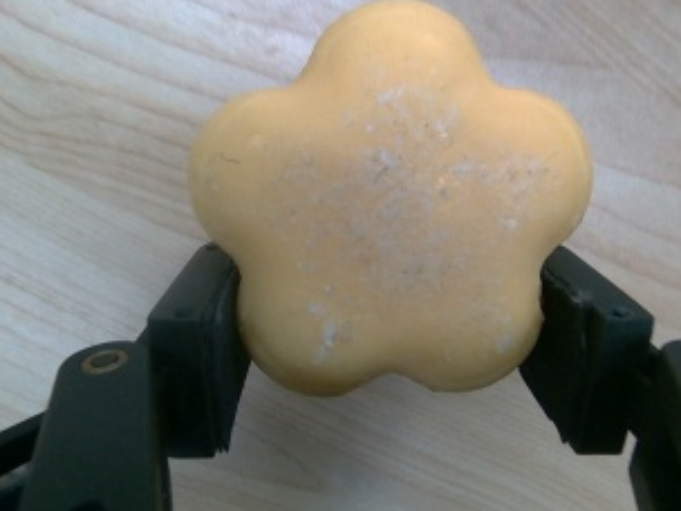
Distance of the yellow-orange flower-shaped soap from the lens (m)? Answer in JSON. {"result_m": 0.066}
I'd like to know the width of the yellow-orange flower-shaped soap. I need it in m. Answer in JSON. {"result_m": 0.056}
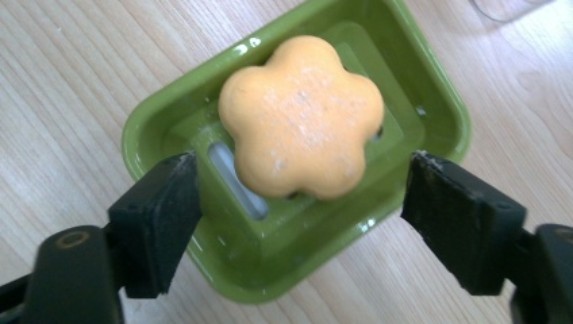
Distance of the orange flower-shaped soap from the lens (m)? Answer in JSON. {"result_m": 0.103}
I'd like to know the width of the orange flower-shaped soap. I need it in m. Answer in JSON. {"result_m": 0.057}
